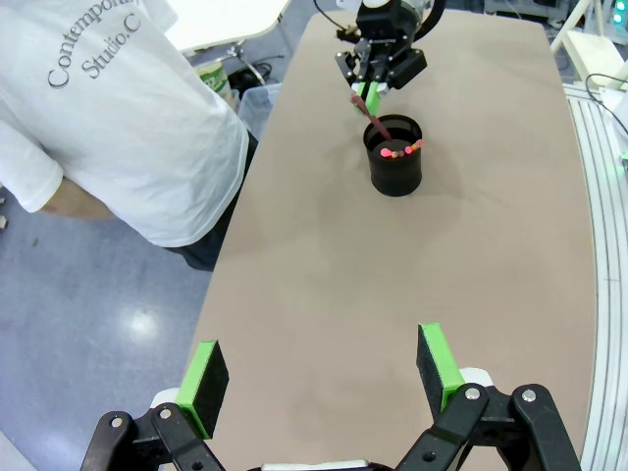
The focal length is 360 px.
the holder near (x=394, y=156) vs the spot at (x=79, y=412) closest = The holder near (x=394, y=156).
